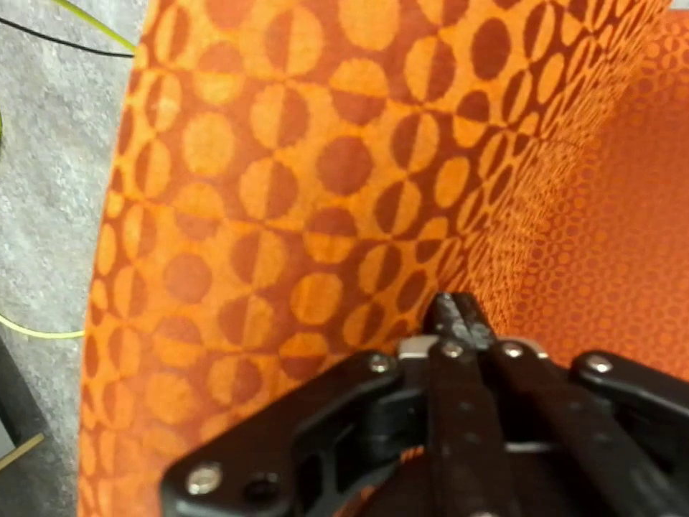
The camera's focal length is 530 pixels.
- which one closer to camera, pixel (33, 314) or pixel (95, 38)?
a) pixel (33, 314) b) pixel (95, 38)
- b) pixel (95, 38)
- Report the depth value at pixel (36, 222).
a) 1.9m b) 2.7m c) 0.9m d) 1.3m
- d) 1.3m
- What depth does the camera see pixel (5, 74) at?
a) 1.2m b) 1.7m
- a) 1.2m
- Give the depth of pixel (97, 79) relative to the camera.
a) 2.2m b) 0.6m c) 1.2m
- c) 1.2m
- Measure pixel (36, 222) to pixel (95, 38), straight line.
a) 0.3m b) 0.5m
- b) 0.5m
